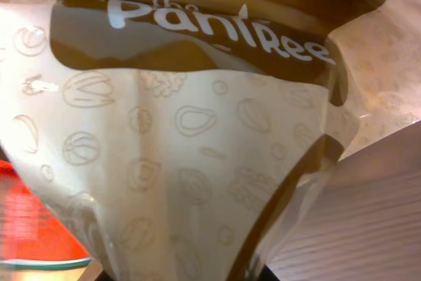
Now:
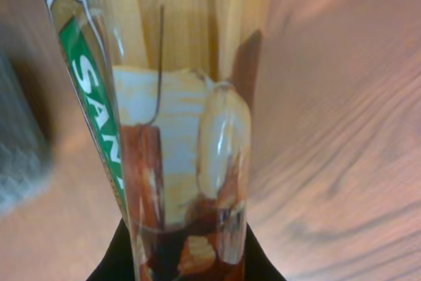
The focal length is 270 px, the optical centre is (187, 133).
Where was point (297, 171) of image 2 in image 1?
out of view
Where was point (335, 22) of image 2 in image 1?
out of view
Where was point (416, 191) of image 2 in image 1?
out of view
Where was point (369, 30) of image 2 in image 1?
out of view
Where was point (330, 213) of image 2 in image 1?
out of view
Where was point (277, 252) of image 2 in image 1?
out of view
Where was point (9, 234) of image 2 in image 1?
out of view
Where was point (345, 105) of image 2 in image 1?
out of view
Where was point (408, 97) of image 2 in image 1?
out of view
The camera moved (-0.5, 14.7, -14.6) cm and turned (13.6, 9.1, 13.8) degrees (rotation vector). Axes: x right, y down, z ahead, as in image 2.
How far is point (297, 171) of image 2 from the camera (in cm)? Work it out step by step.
In image 1: out of view, so can't triangulate
Depth by eye ≈ 27.7 cm
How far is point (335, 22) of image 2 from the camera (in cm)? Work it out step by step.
In image 1: out of view, so can't triangulate
Depth by eye ≈ 30.4 cm
